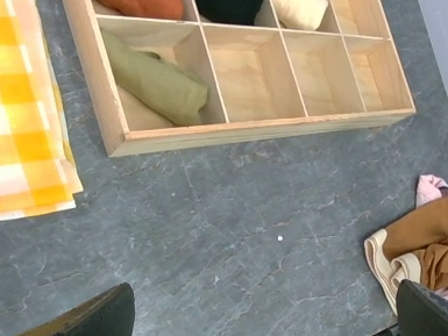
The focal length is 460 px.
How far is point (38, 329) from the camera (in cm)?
10.5
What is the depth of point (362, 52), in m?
0.681
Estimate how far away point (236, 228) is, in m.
0.499
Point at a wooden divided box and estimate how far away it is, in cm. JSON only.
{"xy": [279, 80], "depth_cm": 54.4}
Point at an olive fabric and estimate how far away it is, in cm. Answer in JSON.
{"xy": [171, 90], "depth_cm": 43.5}
